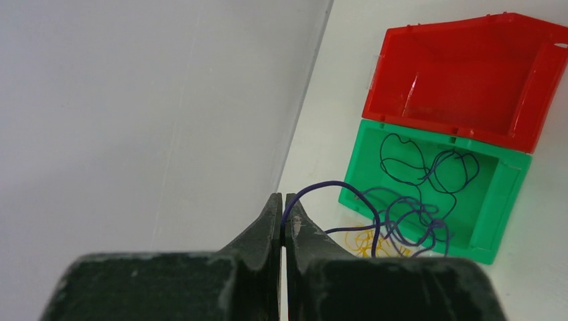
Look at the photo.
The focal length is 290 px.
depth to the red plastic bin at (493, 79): 34 centimeters
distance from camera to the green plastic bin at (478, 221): 30 centimeters
